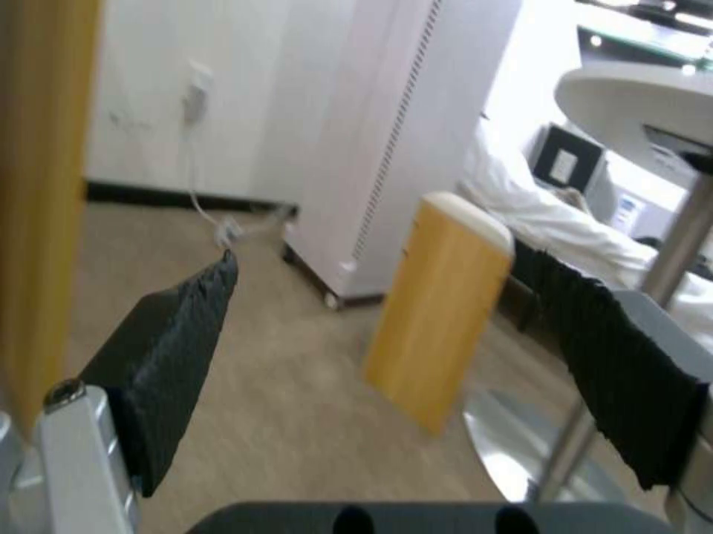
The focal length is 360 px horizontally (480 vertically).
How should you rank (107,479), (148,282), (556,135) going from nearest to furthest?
(107,479), (148,282), (556,135)

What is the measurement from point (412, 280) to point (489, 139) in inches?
52.75

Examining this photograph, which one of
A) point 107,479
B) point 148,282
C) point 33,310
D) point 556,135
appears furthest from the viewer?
point 556,135

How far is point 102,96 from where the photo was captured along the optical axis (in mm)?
957

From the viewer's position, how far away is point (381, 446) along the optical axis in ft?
2.56

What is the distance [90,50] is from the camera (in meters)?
0.36

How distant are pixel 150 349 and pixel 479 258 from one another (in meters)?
0.77

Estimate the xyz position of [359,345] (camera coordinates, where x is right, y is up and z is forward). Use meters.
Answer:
(0.005, -0.173, 1.053)

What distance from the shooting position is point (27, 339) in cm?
46.9

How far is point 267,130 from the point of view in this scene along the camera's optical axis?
1.39m

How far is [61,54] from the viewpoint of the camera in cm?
36.1

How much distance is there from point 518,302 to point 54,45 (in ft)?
6.88

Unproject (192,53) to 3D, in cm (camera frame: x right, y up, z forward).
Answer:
(-49.8, 48.5, 108.0)

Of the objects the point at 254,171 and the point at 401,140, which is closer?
the point at 401,140

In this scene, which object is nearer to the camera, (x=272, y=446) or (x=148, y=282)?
(x=272, y=446)

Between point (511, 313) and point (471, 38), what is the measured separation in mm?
1293

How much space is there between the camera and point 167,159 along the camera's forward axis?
1148mm

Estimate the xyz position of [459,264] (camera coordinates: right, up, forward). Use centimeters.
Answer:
(22.6, 0.4, 80.5)

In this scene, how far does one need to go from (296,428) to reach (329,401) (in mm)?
118

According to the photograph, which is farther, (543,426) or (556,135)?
(556,135)

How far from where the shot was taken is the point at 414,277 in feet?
2.79

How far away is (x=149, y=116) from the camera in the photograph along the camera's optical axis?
41.79 inches

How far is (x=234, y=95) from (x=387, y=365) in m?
0.86
